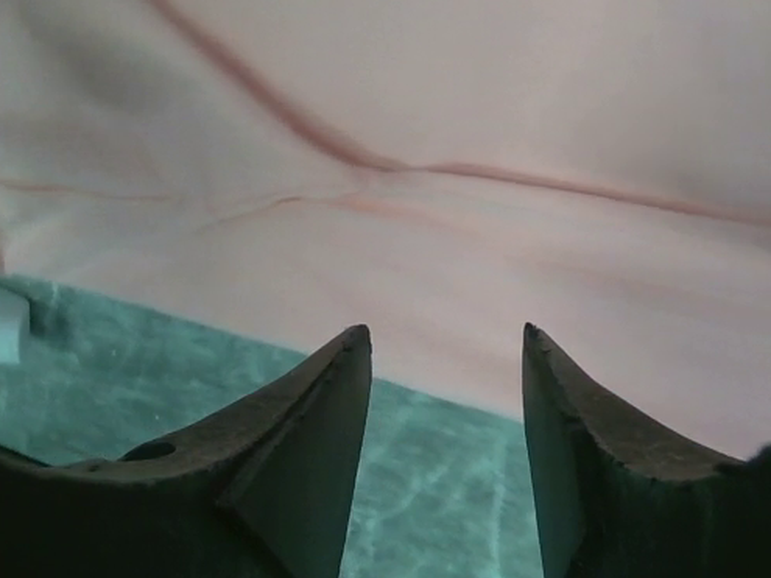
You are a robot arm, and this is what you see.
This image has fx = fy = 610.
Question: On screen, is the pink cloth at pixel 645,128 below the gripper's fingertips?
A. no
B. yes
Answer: A. no

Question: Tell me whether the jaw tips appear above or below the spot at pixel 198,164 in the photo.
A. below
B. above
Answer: A. below

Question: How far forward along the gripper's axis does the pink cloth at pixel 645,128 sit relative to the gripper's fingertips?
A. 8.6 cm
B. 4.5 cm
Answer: A. 8.6 cm

